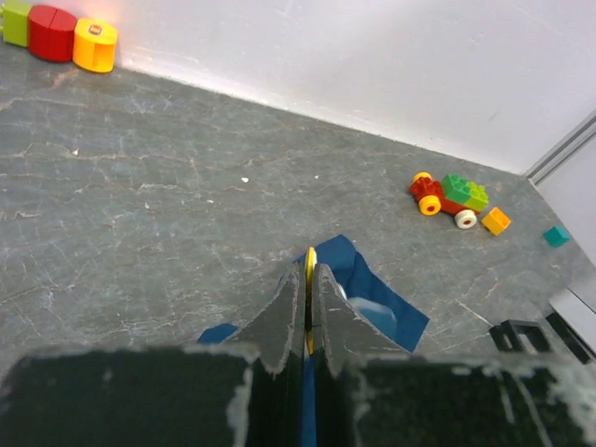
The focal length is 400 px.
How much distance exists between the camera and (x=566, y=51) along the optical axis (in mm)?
601

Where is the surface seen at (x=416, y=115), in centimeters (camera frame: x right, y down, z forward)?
(19.3, -17.6, 64.3)

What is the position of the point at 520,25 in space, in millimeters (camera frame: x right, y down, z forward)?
(314, -280, 551)

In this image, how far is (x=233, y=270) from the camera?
1.158 feet

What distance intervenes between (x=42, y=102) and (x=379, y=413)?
0.446 m

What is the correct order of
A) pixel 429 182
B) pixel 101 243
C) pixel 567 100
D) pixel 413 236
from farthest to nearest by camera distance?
pixel 567 100 → pixel 429 182 → pixel 413 236 → pixel 101 243

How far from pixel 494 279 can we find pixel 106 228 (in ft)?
1.496

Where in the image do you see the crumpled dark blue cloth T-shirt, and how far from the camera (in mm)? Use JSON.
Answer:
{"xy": [353, 269], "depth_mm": 393}

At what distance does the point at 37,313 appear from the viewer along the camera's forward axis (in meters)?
0.267

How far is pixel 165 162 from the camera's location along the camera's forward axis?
40.0 centimetres

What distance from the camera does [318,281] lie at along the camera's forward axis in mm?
123

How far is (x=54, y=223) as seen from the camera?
12.26 inches

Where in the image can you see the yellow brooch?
(310,253)

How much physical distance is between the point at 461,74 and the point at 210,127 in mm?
390

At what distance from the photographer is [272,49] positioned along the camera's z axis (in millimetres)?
513

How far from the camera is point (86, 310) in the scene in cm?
28.1

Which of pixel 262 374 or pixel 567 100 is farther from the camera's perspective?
pixel 567 100

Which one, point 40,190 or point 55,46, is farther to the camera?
point 55,46
